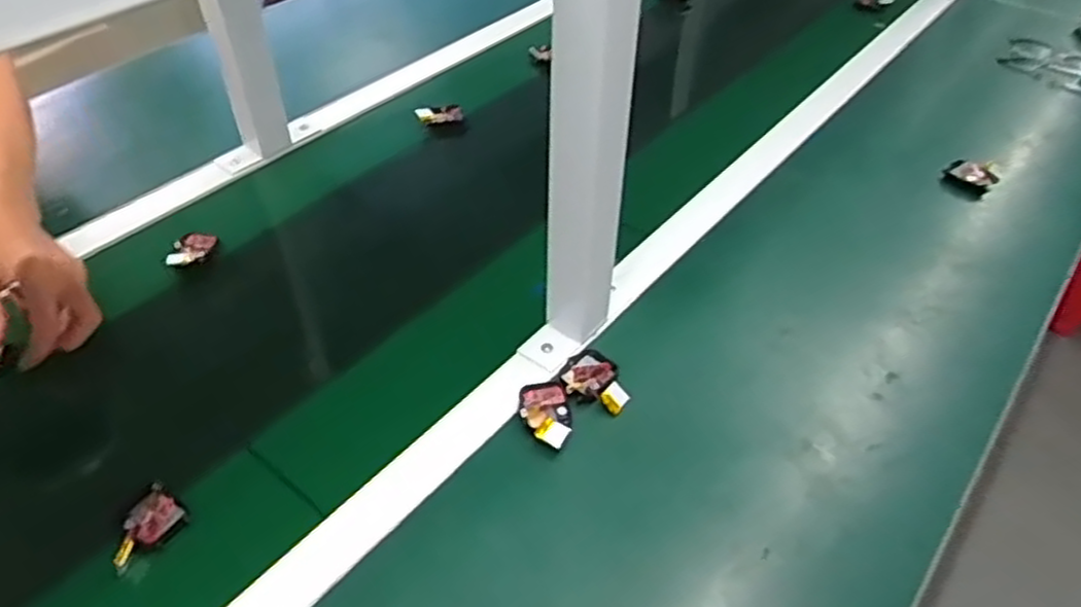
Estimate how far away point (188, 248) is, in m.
0.73
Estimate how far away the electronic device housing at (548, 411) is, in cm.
59.2
